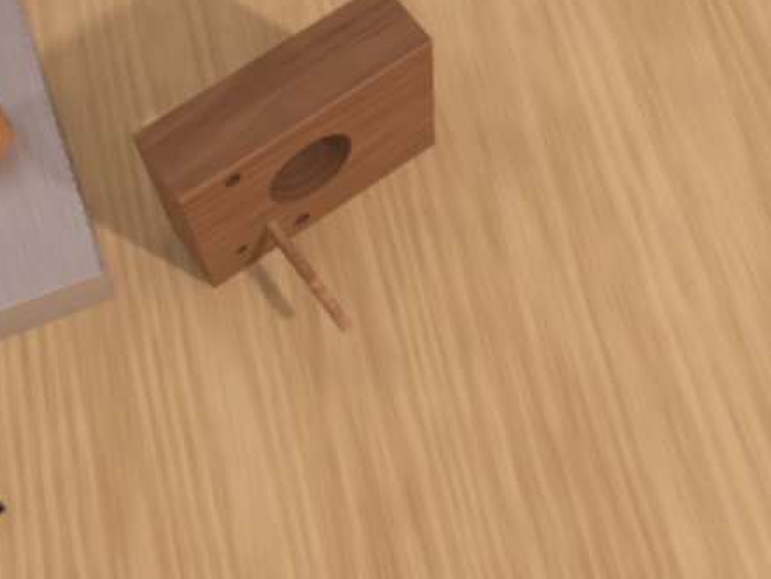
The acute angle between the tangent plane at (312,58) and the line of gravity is 90°.
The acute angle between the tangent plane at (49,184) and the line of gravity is 90°.
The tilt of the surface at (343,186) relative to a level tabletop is 90°.
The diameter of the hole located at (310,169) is 1.5 in.
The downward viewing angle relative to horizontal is 68°.
